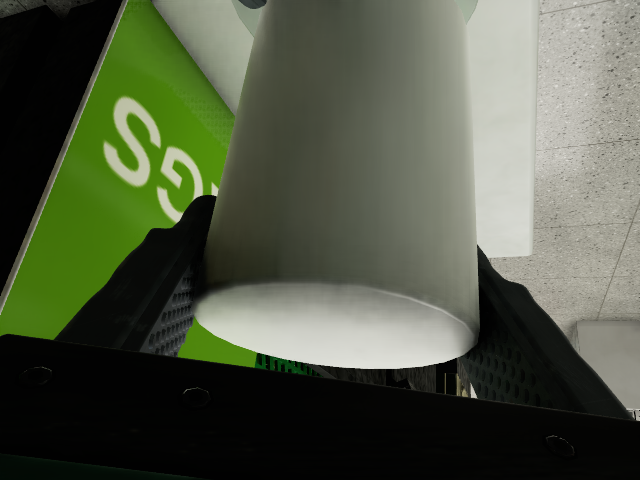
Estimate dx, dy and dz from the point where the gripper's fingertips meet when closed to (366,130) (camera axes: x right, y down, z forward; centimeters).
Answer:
(0.7, -2.9, -6.1)

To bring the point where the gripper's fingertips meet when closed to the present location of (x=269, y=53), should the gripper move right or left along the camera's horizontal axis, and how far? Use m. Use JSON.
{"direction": "left", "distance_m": 0.020}

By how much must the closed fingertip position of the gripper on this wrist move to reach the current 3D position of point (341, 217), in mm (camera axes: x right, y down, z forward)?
(0, -7, -72)

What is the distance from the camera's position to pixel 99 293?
0.11 metres

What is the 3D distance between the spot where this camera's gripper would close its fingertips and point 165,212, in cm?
15.6

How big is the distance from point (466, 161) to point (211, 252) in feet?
0.24

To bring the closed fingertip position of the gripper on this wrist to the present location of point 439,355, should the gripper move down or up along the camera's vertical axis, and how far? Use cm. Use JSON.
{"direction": "down", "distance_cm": 3.2}

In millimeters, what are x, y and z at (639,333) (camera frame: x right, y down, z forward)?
(2005, 587, 3154)

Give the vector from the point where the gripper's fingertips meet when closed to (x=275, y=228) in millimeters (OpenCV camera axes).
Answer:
(-15, -5, -70)

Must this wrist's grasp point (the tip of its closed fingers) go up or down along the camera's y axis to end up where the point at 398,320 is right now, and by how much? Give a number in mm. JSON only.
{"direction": "down", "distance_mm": 18}

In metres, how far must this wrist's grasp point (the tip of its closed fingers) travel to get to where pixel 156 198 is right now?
0.15

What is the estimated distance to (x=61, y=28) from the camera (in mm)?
1425

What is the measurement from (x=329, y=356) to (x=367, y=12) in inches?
4.15

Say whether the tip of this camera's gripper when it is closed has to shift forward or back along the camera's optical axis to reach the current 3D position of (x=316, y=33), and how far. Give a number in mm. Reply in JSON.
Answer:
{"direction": "back", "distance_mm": 43}

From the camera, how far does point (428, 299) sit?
11.1cm

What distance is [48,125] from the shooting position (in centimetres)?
121.9

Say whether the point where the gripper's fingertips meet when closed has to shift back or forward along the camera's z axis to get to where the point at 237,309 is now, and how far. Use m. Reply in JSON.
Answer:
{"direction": "back", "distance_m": 0.056}

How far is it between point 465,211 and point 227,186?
0.06m

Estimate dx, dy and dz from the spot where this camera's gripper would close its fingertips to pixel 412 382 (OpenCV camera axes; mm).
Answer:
(424, 658, 2143)

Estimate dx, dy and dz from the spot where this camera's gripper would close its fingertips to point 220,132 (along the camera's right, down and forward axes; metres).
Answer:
(-0.078, -0.081, 0.184)
